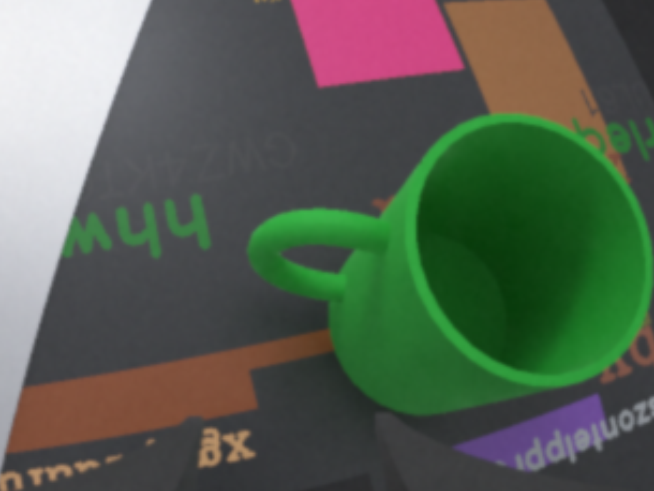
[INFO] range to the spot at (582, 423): 10.3 inches
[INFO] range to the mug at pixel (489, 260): 10.5 inches
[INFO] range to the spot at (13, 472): 8.4 inches
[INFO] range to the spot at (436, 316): 6.2 inches
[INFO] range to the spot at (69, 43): 10.7 inches
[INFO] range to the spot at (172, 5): 11.3 inches
